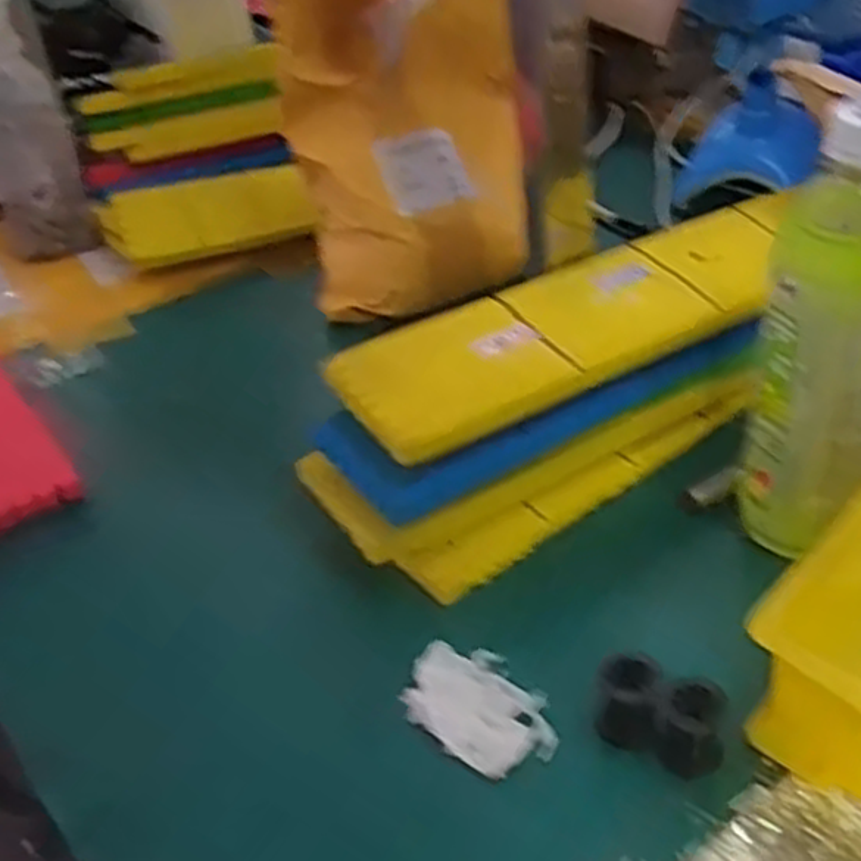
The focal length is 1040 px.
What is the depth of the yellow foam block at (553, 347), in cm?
54.8
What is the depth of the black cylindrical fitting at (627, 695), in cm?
43.2
